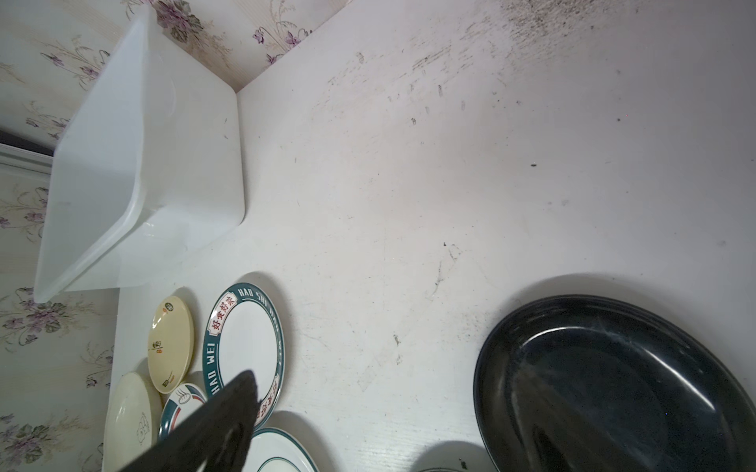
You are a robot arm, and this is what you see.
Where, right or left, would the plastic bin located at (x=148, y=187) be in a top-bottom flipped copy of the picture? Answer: Left.
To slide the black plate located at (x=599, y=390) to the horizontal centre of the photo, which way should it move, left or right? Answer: Left.
